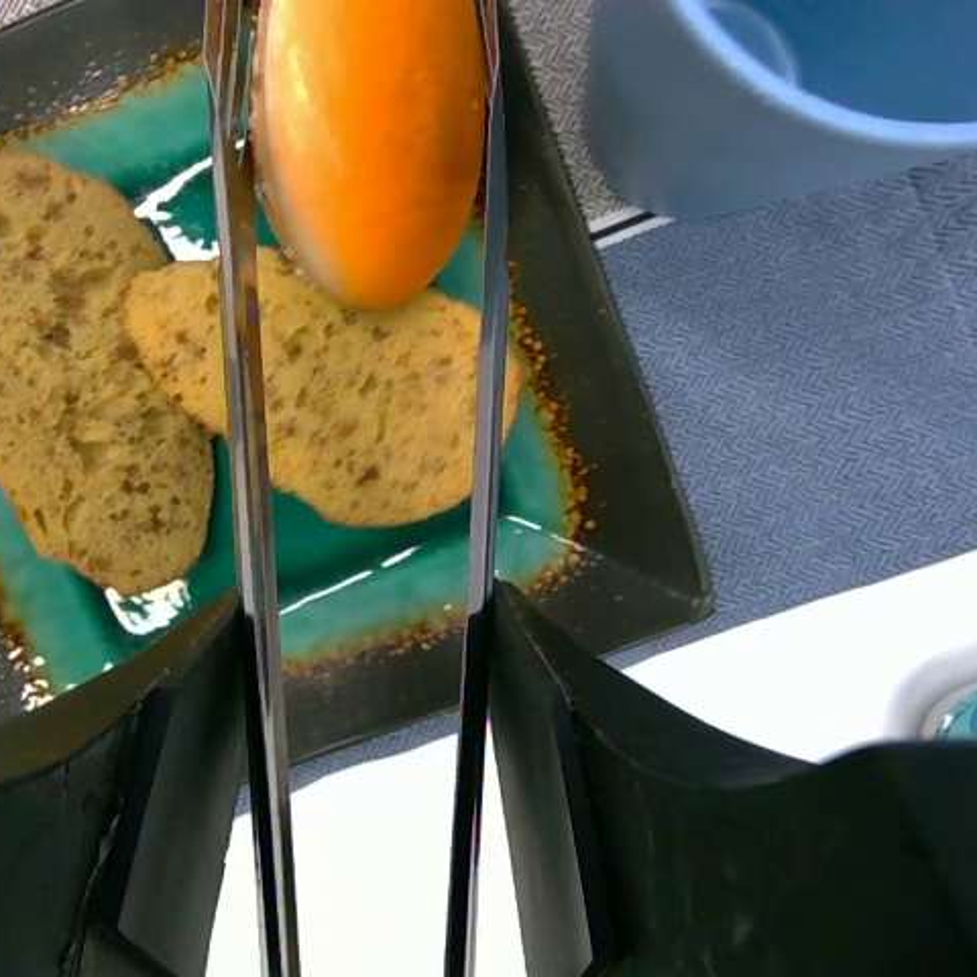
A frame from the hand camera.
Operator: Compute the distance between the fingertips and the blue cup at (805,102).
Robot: 10.1 cm.
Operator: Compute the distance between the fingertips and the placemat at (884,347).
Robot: 15.6 cm.
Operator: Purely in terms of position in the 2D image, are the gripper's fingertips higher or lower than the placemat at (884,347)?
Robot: Lower.
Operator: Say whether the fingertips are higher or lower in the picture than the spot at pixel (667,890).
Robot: Higher.
